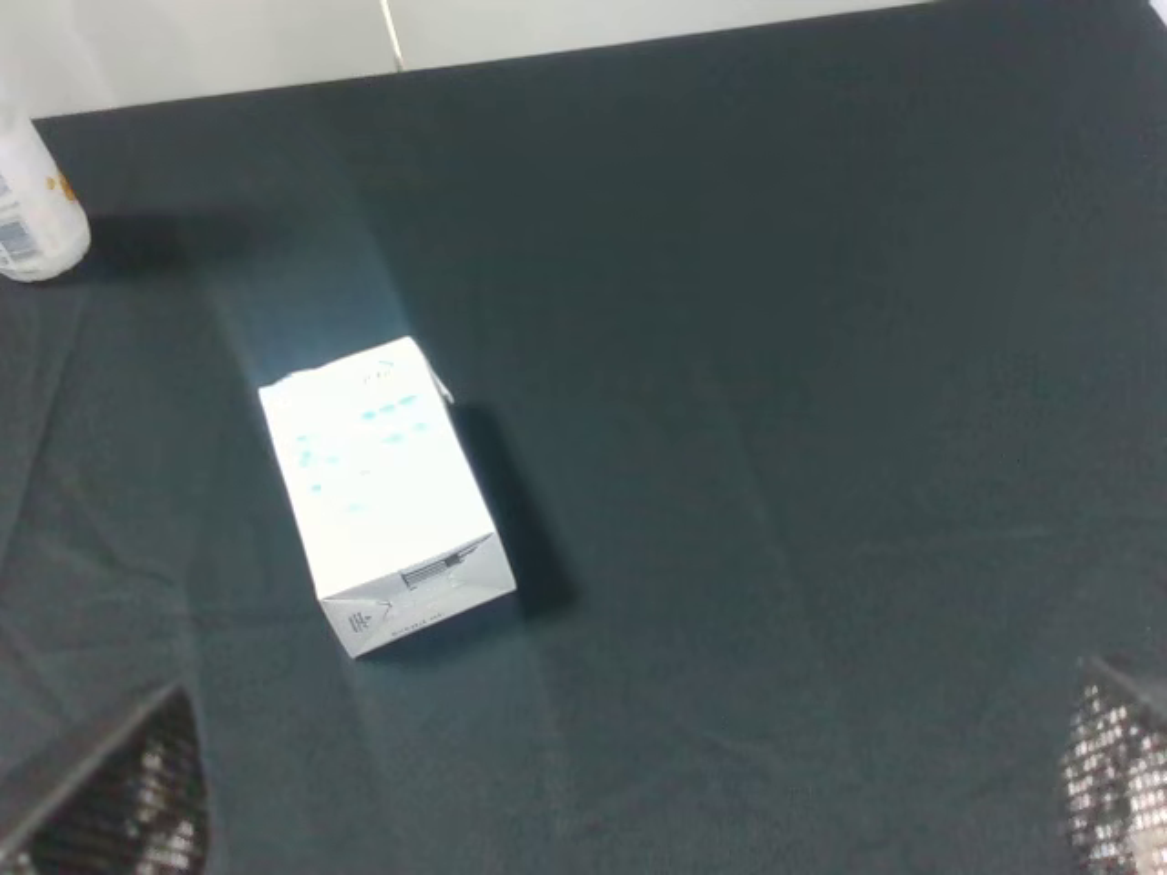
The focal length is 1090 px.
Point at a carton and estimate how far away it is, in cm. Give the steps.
Position in the image: (383, 496)
Edge pixels: (335, 362), (430, 624)
Size in the image = √((430 − 335)² + (624 − 362)²) = 279 px
Real size ≈ 10.7 cm
Distance from the camera = focal length × real size / size in the image = 1090 × 10.7 / 279 = 41.8 cm
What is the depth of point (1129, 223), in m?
0.519
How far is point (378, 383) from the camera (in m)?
0.414
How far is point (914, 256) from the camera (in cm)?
51.7
